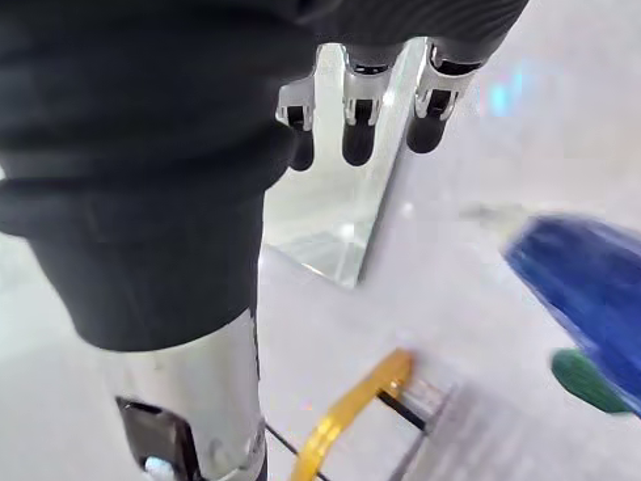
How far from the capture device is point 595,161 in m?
0.230

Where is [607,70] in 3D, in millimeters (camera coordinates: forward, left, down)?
(219, -154, -92)

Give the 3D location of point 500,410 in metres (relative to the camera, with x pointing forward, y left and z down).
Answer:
(0.290, -0.127, 0.121)

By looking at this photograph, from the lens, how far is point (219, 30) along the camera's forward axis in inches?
1.69

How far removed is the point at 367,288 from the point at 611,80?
0.686ft

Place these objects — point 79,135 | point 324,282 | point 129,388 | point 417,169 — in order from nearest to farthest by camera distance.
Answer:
point 79,135
point 129,388
point 417,169
point 324,282

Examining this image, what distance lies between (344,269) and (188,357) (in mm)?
290

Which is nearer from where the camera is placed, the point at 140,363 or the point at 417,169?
the point at 140,363

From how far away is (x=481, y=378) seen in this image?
293mm

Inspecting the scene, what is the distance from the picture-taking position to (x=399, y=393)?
1.116 feet

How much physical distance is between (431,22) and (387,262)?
25.2 cm

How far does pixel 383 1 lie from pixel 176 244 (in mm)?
53

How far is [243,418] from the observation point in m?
0.073

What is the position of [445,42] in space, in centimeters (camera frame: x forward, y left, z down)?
(8.8, -2.7, -4.4)

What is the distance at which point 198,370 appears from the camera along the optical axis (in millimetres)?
64

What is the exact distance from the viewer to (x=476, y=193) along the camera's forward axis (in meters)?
0.271

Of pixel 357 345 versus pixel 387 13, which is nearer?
pixel 387 13

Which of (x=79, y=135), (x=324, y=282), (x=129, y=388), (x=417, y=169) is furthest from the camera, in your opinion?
(x=324, y=282)

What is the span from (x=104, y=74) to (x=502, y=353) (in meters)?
0.298

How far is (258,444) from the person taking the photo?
7.9 cm

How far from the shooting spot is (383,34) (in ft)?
0.254

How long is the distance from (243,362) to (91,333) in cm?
2.5

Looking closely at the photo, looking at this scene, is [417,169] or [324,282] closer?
[417,169]
